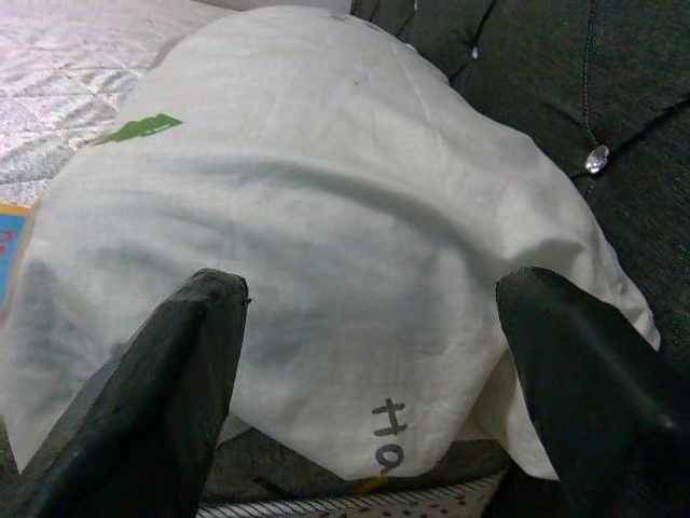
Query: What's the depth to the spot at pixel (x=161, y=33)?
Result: Close to 894 mm.
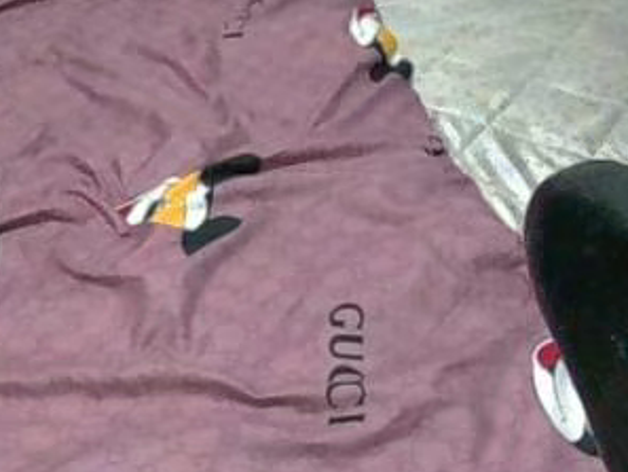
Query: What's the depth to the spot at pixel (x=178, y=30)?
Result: Close to 861 mm.
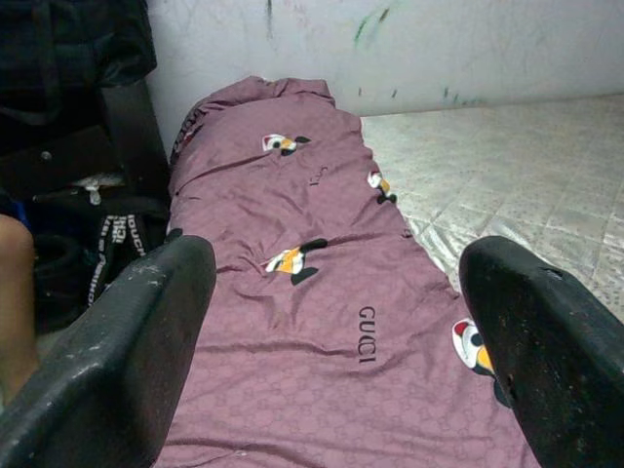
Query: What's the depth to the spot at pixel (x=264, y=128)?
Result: Close to 1066 mm.
